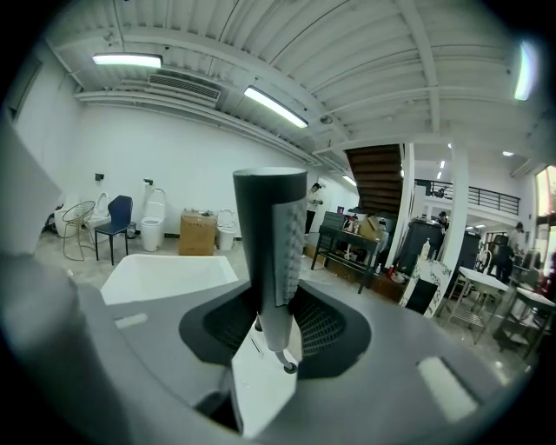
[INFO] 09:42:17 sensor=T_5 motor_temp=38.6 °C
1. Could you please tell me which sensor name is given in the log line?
The sensor is T_5.
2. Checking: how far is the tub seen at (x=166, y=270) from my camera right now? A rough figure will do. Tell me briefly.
Estimated at 0.7 m.
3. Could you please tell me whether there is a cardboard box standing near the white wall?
Yes, a brown cardboard box stands near the white wall.
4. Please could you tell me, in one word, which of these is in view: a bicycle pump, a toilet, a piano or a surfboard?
Toilet
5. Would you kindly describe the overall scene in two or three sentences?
This is a wide fisheye view of a large indoor space with white walls, a ribbed ceiling and bright tube lights. Toilets and seats stand along the wall on the left, while tables, a staircase and an upper railing are on the right. Part of a grey gripper fills the foreground.
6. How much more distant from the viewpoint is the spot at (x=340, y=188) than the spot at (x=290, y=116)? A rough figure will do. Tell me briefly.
by 3.5 m
